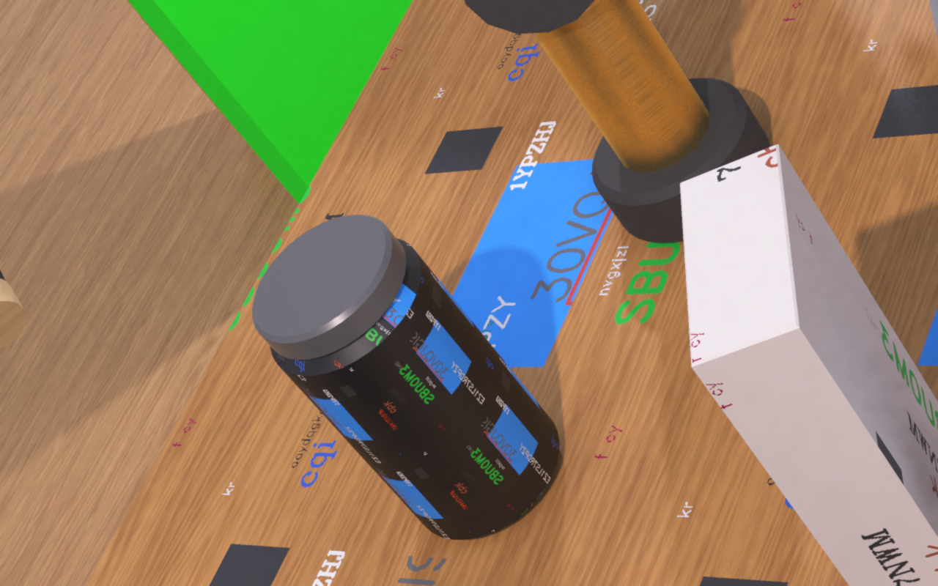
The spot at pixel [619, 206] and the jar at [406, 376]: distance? 18 centimetres
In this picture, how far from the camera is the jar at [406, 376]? 88 centimetres
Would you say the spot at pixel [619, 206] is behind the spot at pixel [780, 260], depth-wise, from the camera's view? yep
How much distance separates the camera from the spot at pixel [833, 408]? 70 centimetres
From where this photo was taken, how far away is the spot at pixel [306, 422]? 107 centimetres
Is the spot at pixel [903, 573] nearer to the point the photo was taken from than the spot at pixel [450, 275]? yep
